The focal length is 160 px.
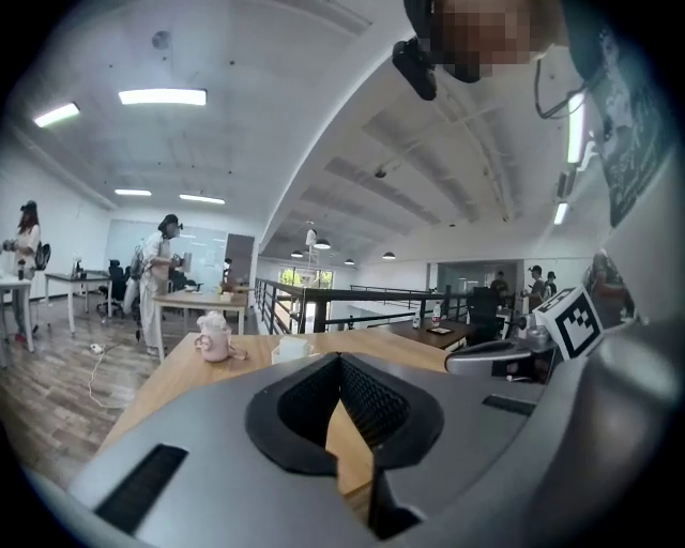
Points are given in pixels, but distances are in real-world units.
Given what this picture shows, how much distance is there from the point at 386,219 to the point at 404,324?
489.9cm

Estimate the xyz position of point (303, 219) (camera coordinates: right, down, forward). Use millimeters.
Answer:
(-1323, -2022, 5658)

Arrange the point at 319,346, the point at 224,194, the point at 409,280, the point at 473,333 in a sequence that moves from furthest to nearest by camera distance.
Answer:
the point at 409,280, the point at 224,194, the point at 473,333, the point at 319,346

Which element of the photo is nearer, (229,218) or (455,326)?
(455,326)

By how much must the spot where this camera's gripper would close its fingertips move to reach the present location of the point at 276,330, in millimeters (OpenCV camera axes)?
(-790, 634, 1768)

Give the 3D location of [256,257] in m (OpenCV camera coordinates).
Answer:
(-2.621, -0.558, 4.745)

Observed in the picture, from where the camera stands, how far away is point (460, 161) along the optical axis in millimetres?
2366

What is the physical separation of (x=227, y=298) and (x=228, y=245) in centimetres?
363.2

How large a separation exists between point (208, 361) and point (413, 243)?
21.311 feet

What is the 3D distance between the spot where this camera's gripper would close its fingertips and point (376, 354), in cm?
68.0

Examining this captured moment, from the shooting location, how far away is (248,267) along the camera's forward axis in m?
4.618

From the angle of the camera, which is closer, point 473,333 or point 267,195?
point 473,333

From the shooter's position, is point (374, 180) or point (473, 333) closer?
point (473, 333)

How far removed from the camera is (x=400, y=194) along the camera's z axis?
4004 mm

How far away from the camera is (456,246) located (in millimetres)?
4862

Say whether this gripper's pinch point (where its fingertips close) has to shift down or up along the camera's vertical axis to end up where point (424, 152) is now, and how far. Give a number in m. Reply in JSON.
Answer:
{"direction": "up", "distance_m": 2.384}

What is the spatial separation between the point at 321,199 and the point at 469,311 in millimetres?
4480

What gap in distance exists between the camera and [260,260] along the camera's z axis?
5.545 metres

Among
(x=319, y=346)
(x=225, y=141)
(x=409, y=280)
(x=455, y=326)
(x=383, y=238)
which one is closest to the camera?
(x=319, y=346)

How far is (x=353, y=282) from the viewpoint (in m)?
6.481

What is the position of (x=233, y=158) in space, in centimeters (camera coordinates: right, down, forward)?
(-244.6, -269.6, 286.1)

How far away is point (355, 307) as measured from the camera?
6713 millimetres

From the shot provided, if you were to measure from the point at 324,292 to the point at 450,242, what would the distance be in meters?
5.735

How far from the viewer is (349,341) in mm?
842

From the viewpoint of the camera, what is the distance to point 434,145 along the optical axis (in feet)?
7.198

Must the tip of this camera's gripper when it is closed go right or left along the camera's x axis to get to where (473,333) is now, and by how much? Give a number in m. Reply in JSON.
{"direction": "right", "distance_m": 1.126}

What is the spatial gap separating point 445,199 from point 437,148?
204.3cm
